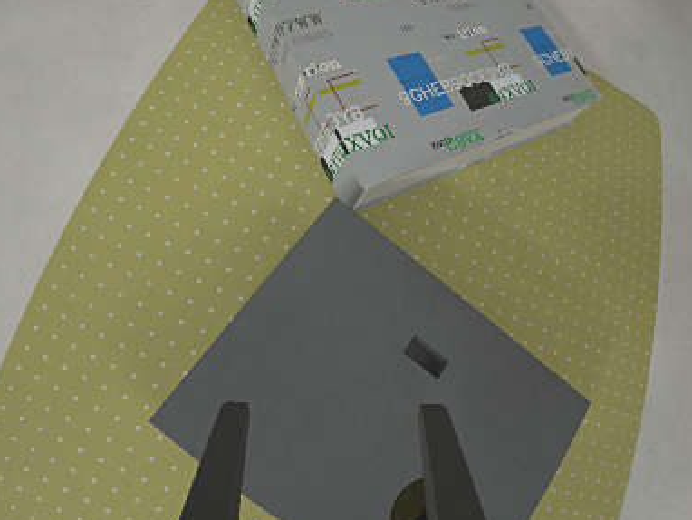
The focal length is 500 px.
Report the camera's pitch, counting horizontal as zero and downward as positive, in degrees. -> 69°
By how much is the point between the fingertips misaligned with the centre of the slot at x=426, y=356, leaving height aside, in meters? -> 0.05 m
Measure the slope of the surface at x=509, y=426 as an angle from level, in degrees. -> 0°
